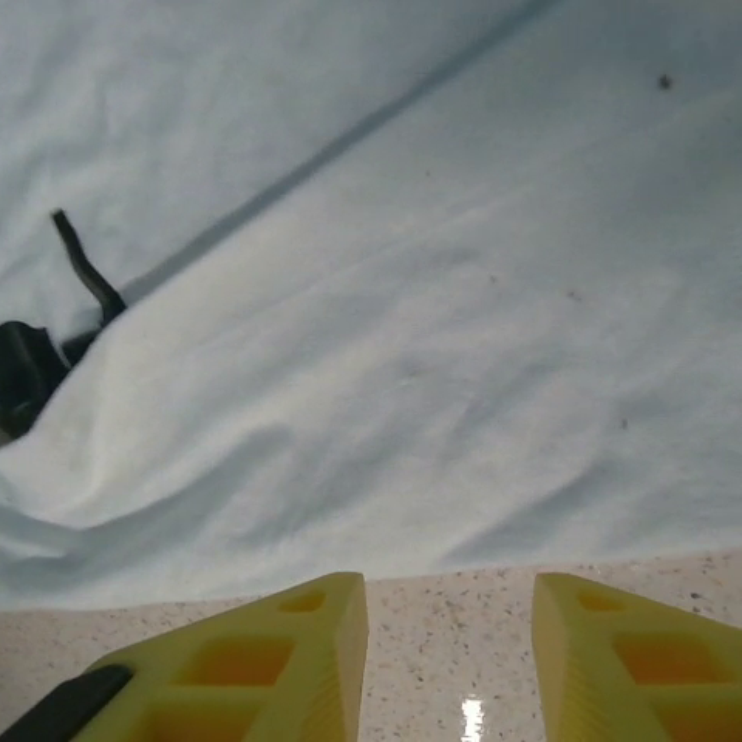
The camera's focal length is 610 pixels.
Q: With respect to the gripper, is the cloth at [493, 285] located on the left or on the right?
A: right
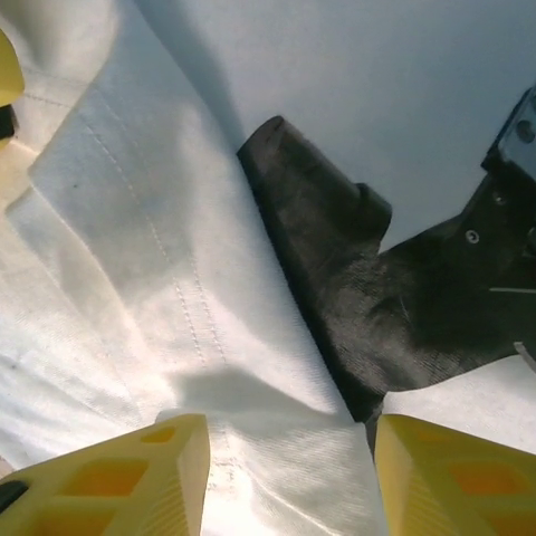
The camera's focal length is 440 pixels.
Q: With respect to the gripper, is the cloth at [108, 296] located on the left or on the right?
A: left
